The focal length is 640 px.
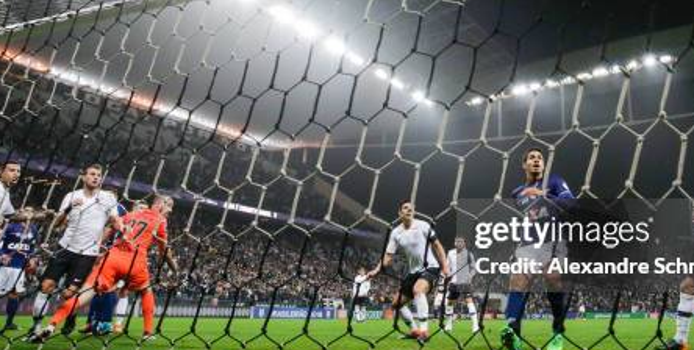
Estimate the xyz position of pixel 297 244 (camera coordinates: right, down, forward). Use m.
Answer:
(-2.09, 2.96, 27.46)

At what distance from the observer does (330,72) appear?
1781 cm

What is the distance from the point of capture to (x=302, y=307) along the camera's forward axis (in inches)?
836

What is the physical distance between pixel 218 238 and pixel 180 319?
20.6 ft

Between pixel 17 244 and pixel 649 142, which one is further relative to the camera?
pixel 649 142

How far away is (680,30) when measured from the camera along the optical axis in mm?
18489

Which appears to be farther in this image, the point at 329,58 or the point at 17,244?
the point at 329,58

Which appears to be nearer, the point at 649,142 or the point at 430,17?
the point at 430,17

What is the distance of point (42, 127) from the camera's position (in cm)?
1931

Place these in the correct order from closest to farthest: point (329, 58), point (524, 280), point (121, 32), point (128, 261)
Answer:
point (524, 280), point (128, 261), point (121, 32), point (329, 58)

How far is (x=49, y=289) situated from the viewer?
6141mm

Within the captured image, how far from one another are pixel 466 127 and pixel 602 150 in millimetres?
6494

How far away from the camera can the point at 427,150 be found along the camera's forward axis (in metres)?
25.2

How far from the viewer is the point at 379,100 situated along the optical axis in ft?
69.8

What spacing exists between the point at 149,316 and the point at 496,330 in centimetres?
617

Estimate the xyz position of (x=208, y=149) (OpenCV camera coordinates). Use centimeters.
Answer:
(-507, -95, 2371)

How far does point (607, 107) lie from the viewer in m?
23.3

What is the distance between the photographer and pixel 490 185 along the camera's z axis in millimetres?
24184

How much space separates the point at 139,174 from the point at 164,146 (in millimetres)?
1423

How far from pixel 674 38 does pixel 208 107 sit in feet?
49.2

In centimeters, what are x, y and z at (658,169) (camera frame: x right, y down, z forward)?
(1057, -18, 2134)

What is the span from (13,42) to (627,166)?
69.1ft

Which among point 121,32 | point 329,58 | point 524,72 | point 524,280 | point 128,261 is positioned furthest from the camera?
point 524,72
